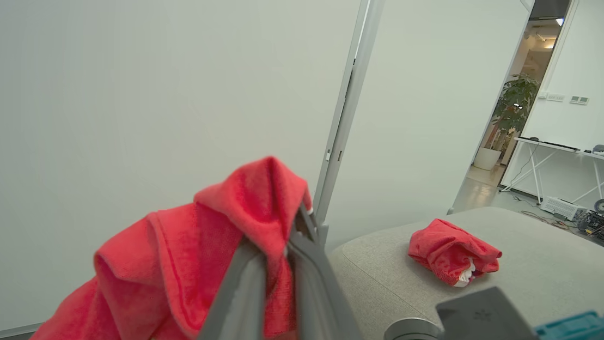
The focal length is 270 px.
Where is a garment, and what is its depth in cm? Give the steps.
Position in the image: (446, 249)
Opposite edges: (439, 278), (466, 232)
Size in pixels = √((466 − 439)² + (278 − 232)²) = 53 px
Real size ≈ 9.4 cm
Depth = focal length × real size ÷ size in pixels = 270 × 9.4 ÷ 53 = 47.9 cm
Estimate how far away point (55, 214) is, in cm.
49.4
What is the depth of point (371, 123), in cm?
86.2
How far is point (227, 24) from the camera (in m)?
0.526
